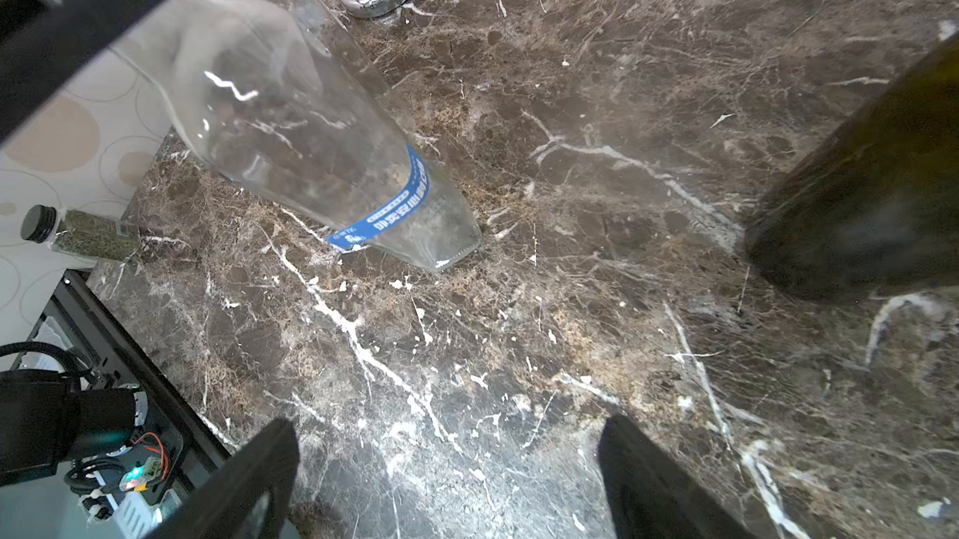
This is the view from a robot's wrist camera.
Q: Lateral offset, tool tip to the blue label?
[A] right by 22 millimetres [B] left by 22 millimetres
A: [B] left by 22 millimetres
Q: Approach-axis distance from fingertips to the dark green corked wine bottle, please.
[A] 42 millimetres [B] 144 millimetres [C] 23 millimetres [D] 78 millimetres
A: [D] 78 millimetres
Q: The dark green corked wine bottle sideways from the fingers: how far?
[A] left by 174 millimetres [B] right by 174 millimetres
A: [B] right by 174 millimetres
